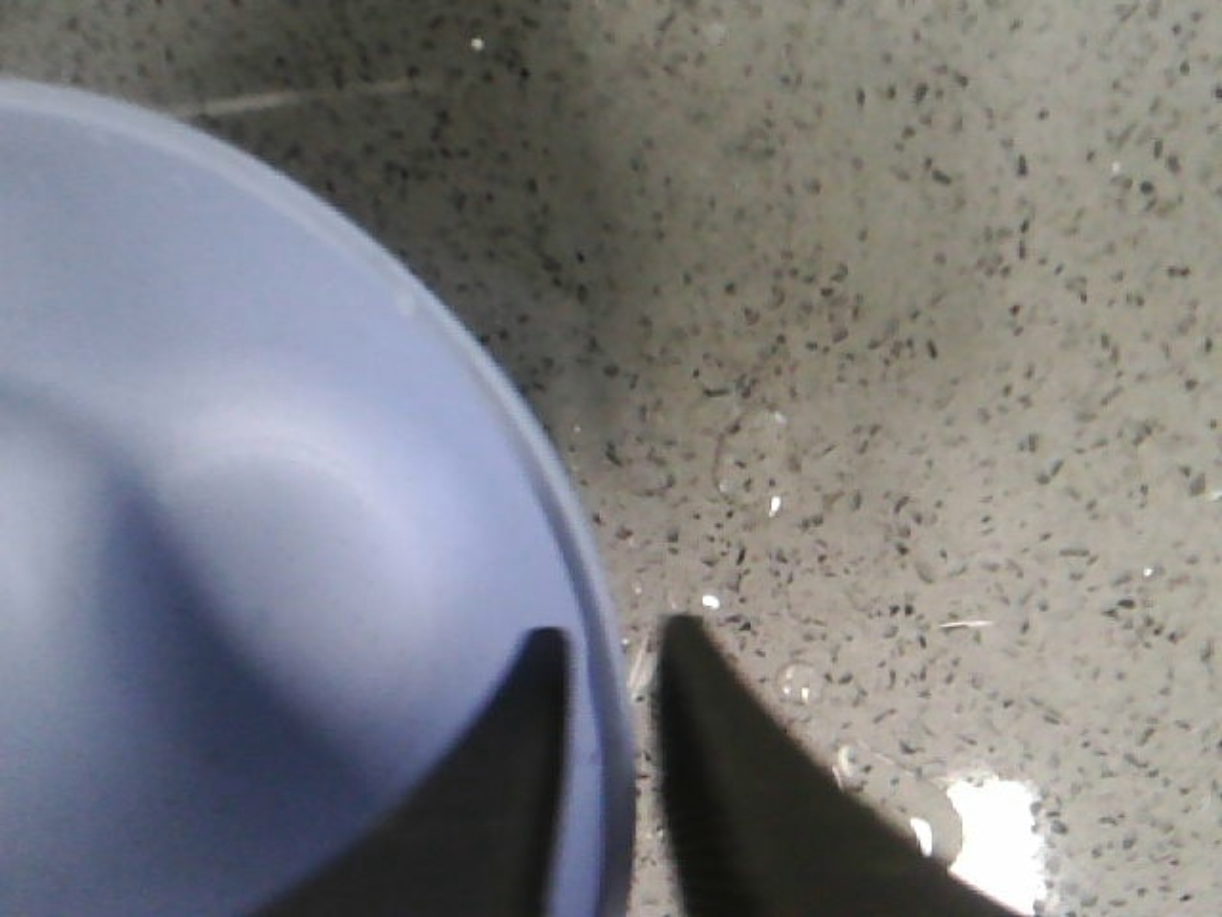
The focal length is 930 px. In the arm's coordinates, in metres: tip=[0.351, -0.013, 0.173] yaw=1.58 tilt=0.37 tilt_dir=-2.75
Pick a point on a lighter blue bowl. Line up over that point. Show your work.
Lighter blue bowl: pixel (231, 537)
Going straight down, the gripper lands at: (623, 692)
Gap right in the picture ≈ -0.076 m
Gap up in the picture ≈ 0.016 m
Picture right, in the arm's axes = (cos(yaw), sin(yaw)) = (cos(1.58), sin(1.58)) = (-0.009, 1.000)
Picture up, in the arm's axes = (-sin(yaw), cos(yaw)) = (-1.000, -0.009)
Move = gap right · picture right + gap up · picture up = -0.076 · (-0.009, 1.000) + 0.016 · (-1.000, -0.009) = (-0.015, -0.076) m
Target = tip + move = (0.351, -0.013) + (-0.015, -0.076) = (0.336, -0.089) m
Length of the move = √((-0.015)² + (-0.076)²) = 0.077 m
Lined up before moving (within 0.02 m)? 0.077 ≥ 0.02, so no
